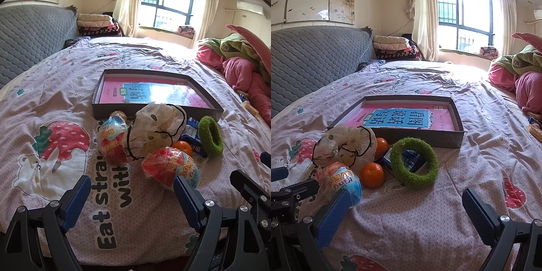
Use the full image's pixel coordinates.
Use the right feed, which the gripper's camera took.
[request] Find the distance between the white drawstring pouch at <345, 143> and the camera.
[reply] About 19.9 centimetres.
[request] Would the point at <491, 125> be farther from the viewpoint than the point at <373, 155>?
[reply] Yes
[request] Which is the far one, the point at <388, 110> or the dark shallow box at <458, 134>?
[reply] The more distant is the point at <388, 110>.
